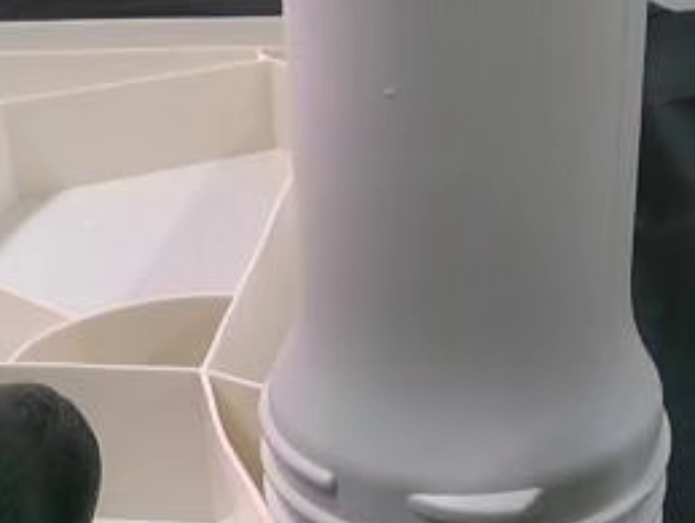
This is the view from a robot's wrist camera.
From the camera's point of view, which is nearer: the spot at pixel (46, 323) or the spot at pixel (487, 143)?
The spot at pixel (487, 143).
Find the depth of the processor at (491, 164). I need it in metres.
I can't find the processor in this picture.
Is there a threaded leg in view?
Yes.
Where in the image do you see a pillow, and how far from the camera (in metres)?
This image doesn't seem to have a pillow in it.
